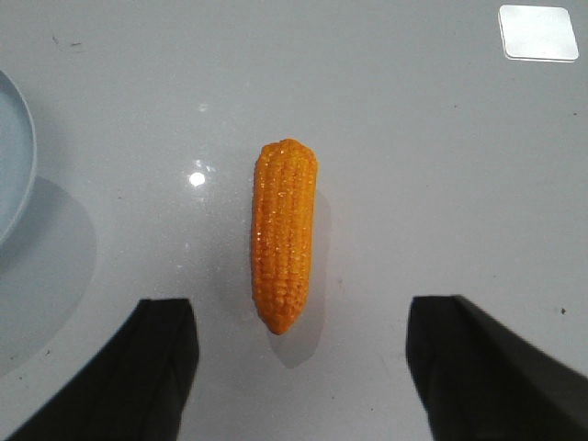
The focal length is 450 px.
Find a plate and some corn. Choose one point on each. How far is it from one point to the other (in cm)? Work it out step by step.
Plate: at (16, 129), depth ≈ 34.0 cm
Corn: at (287, 165), depth ≈ 31.3 cm
Difference across the image ≈ 20.4 cm
Depth difference = 34.0 - 31.3 = 2.7 cm
Distance = √(difference across the image² + depth difference²) = √(20.4² + 2.7²) = 20.6 cm
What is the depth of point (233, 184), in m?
0.357
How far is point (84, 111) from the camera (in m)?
0.390
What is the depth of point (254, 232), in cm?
29.8
